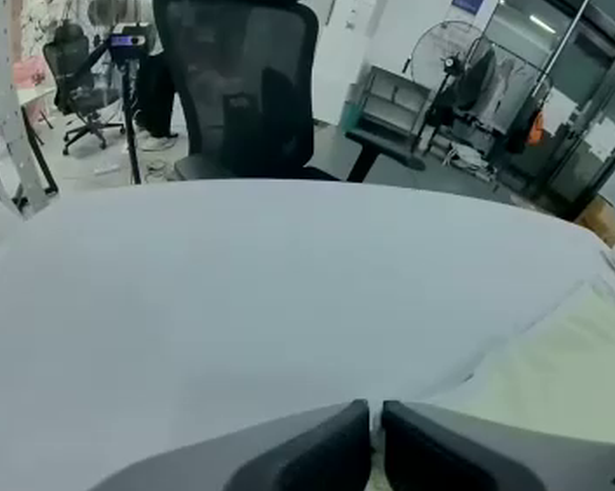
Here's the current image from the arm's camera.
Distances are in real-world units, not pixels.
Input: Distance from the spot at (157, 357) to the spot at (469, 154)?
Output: about 345.3 cm
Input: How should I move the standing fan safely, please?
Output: Unplug it, then hold it by its pole.
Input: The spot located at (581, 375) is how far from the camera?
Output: about 13.7 cm
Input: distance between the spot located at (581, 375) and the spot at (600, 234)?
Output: about 374.7 cm
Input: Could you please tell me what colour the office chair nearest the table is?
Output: Black
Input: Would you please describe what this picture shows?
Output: A gripper is over a mostly bare white table with a pale yellow-green area at its right, and behind it are office chairs, a standing fan and a rack of hanging items in a room.
